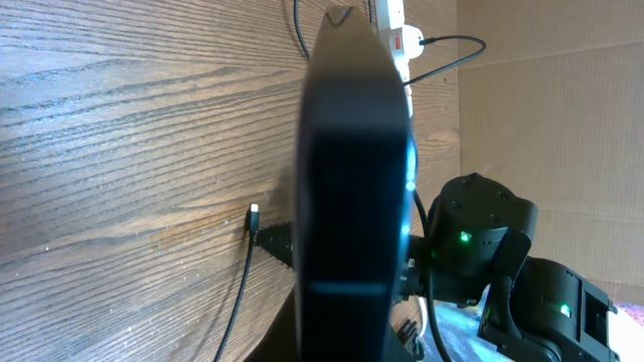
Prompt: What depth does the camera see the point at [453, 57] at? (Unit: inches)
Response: 33.3 inches

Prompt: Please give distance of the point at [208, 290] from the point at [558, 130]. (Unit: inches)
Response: 33.7 inches

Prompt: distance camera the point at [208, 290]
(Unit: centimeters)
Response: 30.8 centimeters

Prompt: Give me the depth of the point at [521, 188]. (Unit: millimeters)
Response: 858 millimeters

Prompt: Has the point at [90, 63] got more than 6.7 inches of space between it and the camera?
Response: Yes

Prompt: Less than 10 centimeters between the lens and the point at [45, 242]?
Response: No

